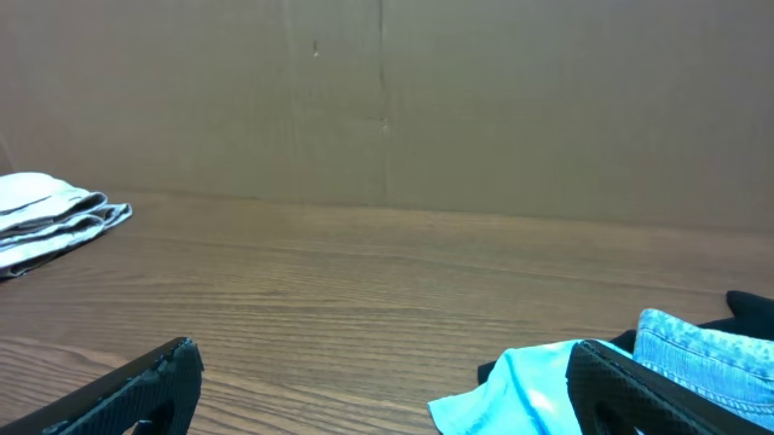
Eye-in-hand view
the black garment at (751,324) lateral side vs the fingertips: right
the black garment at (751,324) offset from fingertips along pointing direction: 220 mm
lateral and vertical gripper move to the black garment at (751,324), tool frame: right by 342 mm and down by 172 mm
